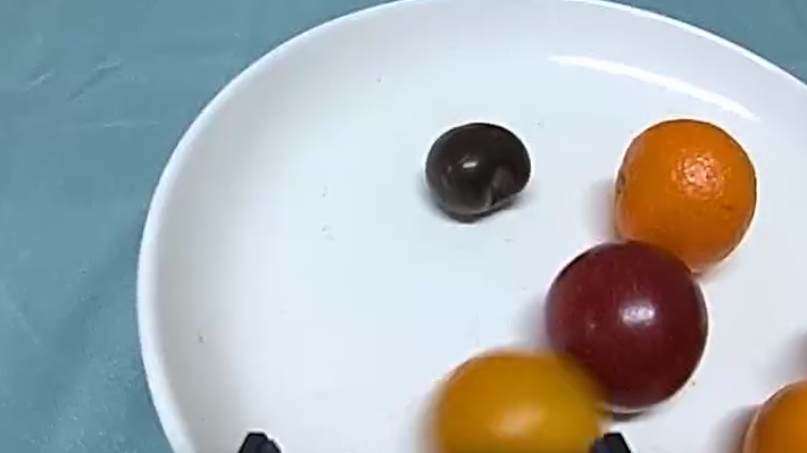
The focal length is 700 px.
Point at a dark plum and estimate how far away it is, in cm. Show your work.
Position in the image: (477, 170)
Edge pixels: (429, 191), (525, 146)
Size in the image = √((525 - 429)² + (191 - 146)²) = 106 px
Actual size ≈ 3.2 cm
Distance from the camera = focal length · actual size / size in the image = 700 · 3.2 / 106 = 21.1 cm
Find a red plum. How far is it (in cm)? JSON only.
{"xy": [627, 326], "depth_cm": 15.8}
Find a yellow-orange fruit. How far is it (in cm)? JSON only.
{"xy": [517, 434], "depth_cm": 13.6}
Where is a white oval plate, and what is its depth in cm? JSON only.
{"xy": [318, 275], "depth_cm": 19.8}
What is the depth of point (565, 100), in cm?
25.5
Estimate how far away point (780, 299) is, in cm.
21.1
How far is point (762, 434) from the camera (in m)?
0.152
